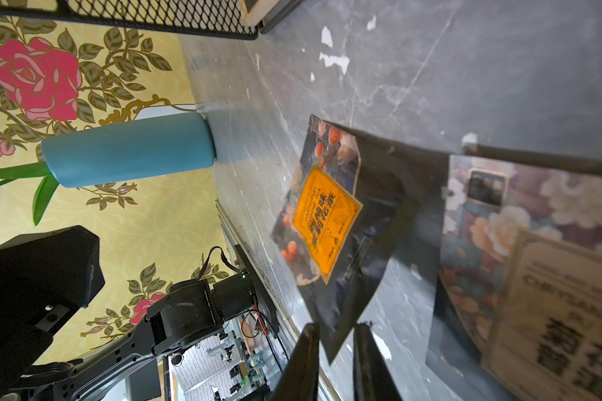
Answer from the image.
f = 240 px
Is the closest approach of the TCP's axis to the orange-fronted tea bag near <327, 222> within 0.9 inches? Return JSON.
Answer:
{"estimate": false}
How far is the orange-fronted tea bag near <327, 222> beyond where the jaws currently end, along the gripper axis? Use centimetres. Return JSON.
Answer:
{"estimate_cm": 2.0}
